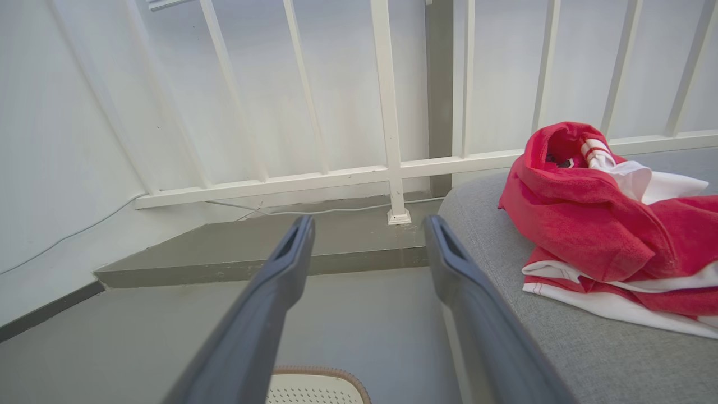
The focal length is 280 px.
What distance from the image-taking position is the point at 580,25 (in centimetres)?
78.2

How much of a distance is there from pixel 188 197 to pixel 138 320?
0.38 m

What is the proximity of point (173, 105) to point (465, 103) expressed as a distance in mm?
826

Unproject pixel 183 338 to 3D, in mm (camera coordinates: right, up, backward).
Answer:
(-456, -354, -690)

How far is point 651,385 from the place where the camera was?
17.8 centimetres

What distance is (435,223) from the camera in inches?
4.04

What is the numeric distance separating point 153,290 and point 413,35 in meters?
1.16

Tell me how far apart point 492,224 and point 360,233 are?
507mm

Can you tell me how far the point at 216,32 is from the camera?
645mm

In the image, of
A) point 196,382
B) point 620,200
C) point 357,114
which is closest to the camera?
point 196,382

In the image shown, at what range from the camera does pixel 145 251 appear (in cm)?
93.6

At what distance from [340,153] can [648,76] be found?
0.93m

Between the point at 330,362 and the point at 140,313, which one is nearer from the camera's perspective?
the point at 330,362

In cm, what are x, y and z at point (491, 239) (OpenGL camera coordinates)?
(17.4, -5.0, -35.9)

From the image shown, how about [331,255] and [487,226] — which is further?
[331,255]

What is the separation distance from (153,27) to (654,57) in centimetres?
139.8

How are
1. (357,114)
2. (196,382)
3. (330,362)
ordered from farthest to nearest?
(357,114), (330,362), (196,382)

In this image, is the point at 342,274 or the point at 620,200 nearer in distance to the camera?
the point at 620,200

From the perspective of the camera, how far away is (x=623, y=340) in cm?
20.7

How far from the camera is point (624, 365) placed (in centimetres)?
19.4

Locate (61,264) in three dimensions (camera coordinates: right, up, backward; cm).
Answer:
(-92.5, -19.5, -79.8)

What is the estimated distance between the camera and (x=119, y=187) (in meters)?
0.84

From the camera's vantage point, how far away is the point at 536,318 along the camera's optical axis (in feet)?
0.83
